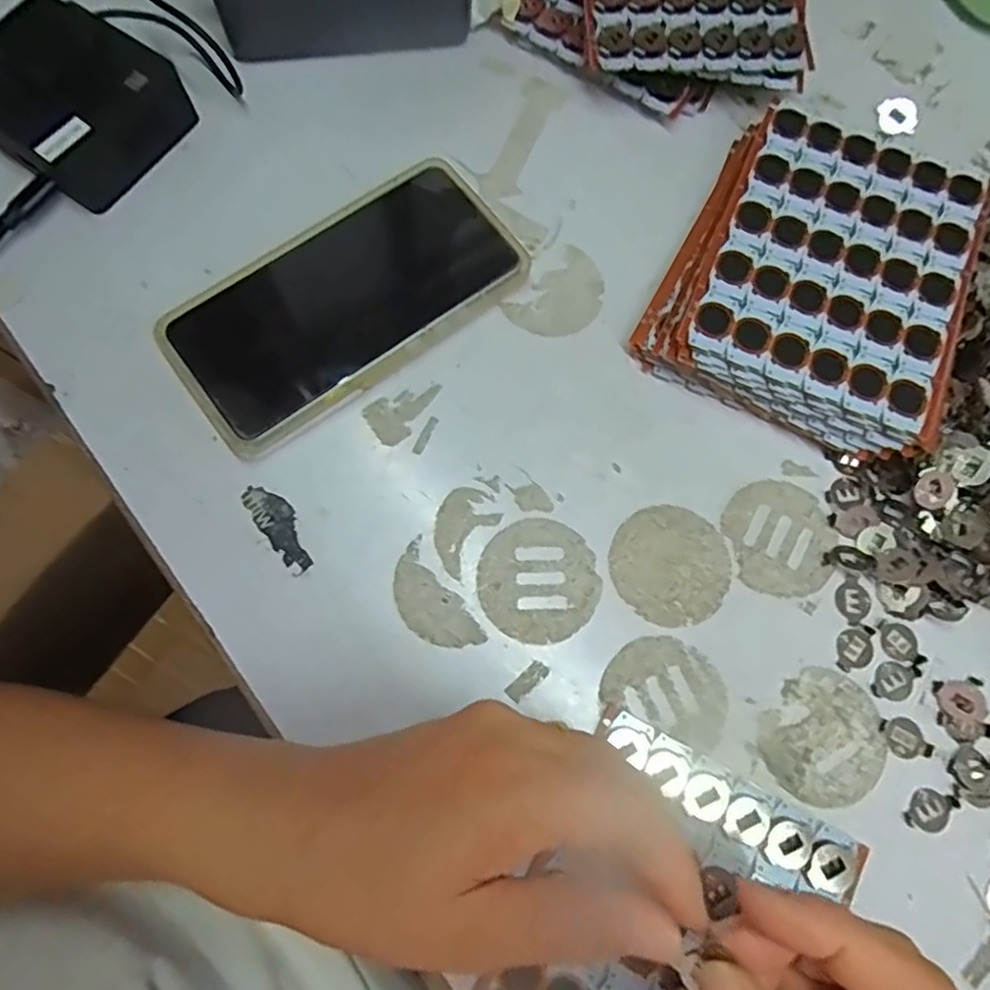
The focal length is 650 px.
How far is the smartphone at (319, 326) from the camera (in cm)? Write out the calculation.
Edges: (195, 400), (494, 211)
Physical size across the line of sight ≈ 17.1 cm
Apparent size = √((494 − 195)² + (400 − 211)²) = 354 px
Depth = focal length × physical size ÷ apparent size = 650 × 17.1 ÷ 354 = 31.4 cm
